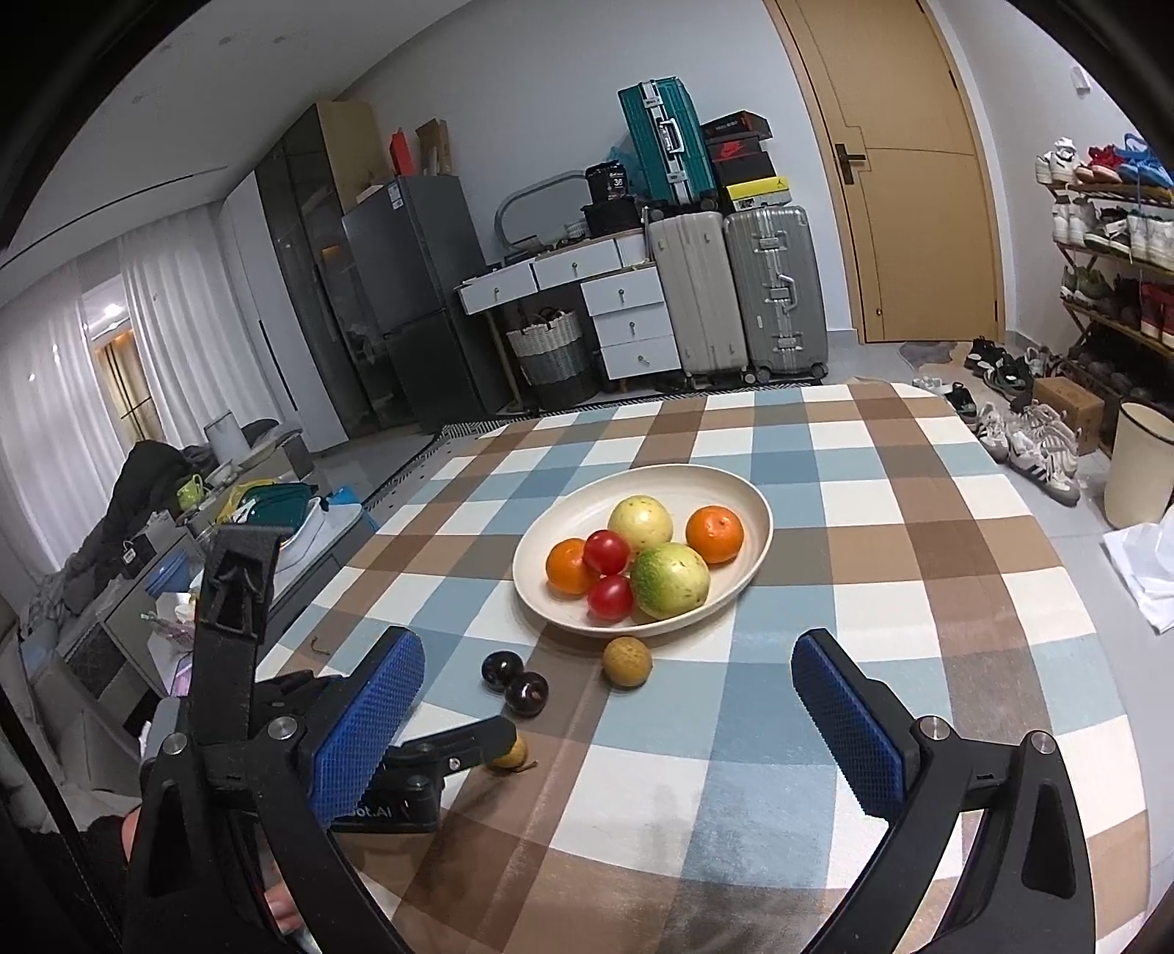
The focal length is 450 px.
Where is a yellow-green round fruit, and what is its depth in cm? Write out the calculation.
Location: (625, 657)
Edge pixels: (602, 661), (651, 661)
Size in the image = 651 - 602 = 49 px
Real size ~ 2.8 cm
Distance from the camera = focal length * real size / size in the image = 450 * 2.8 / 49 = 25.7 cm
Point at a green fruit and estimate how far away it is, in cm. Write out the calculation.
Location: (670, 574)
Edge pixels: (633, 591), (707, 567)
Size in the image = sqrt((707 - 633)**2 + (591 - 567)**2) = 78 px
Real size ~ 4.6 cm
Distance from the camera = focal length * real size / size in the image = 450 * 4.6 / 78 = 26.5 cm
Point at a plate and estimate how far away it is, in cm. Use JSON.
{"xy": [687, 488], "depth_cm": 39.4}
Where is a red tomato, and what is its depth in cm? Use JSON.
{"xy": [605, 551], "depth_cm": 29.3}
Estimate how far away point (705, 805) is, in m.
0.178
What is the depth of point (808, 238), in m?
1.380
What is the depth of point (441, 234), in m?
1.896
